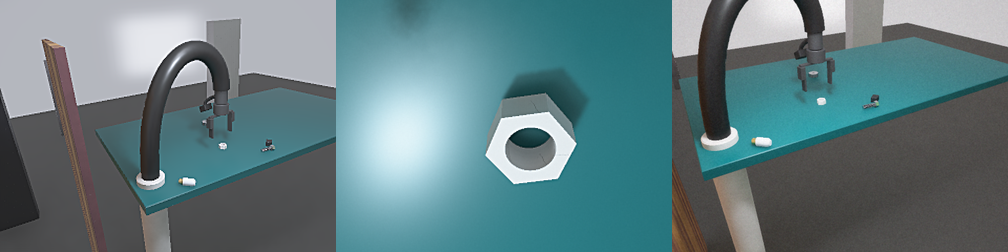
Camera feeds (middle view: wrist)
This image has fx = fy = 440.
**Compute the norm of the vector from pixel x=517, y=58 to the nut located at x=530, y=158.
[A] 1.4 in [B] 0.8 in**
[A]

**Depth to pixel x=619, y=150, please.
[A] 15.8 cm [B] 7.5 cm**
[A]

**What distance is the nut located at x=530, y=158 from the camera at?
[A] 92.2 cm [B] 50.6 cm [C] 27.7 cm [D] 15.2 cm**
[D]

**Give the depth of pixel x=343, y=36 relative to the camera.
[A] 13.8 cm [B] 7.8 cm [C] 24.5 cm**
[A]

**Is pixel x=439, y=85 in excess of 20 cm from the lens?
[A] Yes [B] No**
[B]

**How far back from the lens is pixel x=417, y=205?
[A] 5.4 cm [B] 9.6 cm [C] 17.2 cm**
[C]

